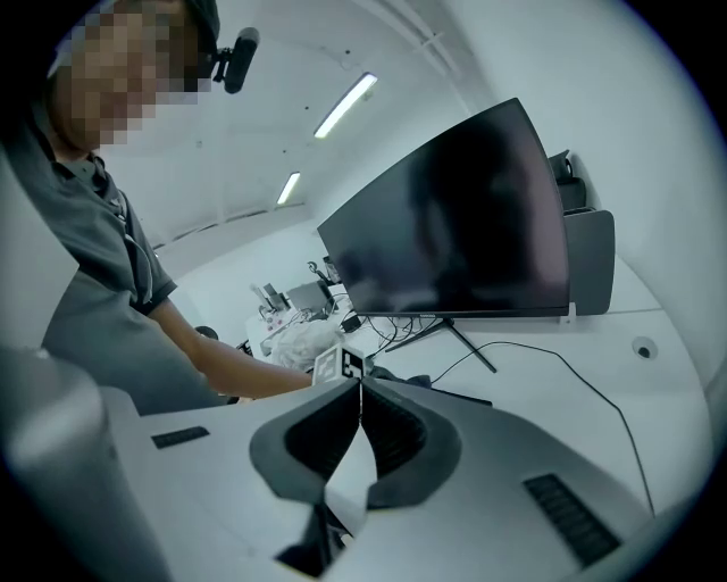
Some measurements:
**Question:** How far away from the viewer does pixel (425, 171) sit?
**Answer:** 26.6 centimetres

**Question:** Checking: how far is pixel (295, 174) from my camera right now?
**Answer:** 265.7 centimetres

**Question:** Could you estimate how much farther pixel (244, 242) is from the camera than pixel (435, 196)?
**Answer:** 338.9 centimetres

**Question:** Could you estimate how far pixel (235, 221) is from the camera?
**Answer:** 356.0 centimetres

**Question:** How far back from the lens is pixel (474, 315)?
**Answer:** 34.0 centimetres

